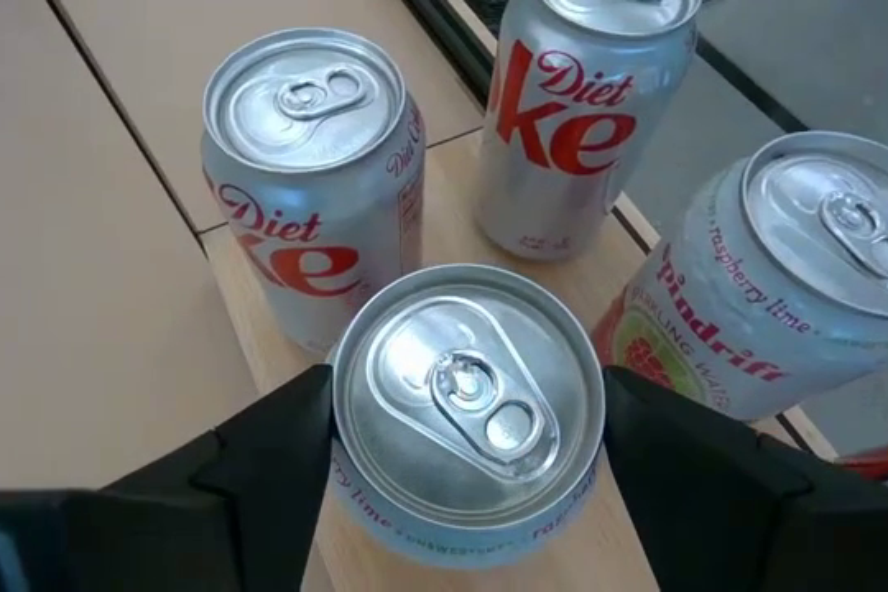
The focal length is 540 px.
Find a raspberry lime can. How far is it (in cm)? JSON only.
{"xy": [783, 272], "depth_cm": 12.4}
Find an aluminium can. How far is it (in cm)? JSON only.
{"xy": [466, 413], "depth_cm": 10.5}
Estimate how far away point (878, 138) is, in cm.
145.3
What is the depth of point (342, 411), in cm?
10.4
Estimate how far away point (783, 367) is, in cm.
13.6
